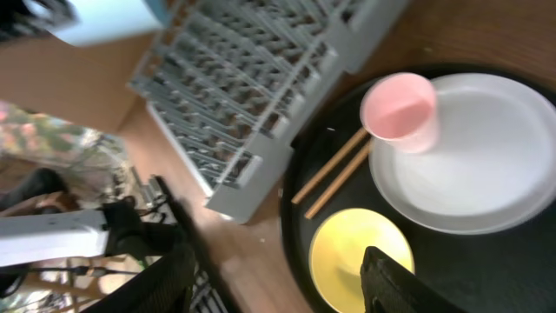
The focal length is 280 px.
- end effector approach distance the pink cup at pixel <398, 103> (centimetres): 25.6
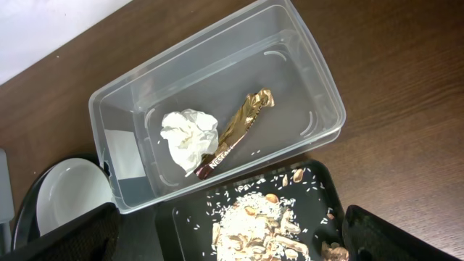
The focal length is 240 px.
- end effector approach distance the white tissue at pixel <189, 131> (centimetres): 25.0
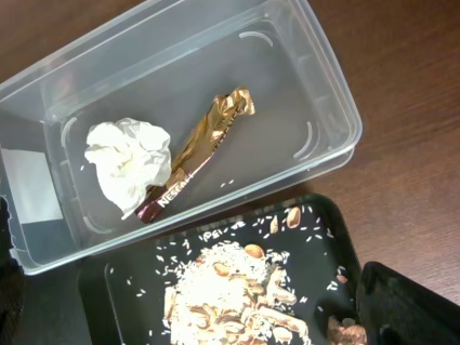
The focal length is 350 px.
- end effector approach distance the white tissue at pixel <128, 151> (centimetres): 24.8
